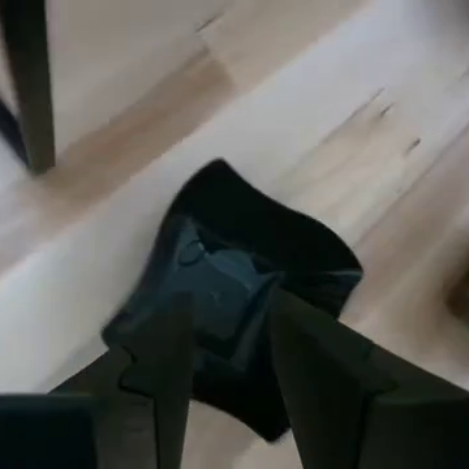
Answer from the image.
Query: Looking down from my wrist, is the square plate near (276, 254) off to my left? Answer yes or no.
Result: no
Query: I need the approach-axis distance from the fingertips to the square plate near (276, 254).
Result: Something like 6.1 centimeters.
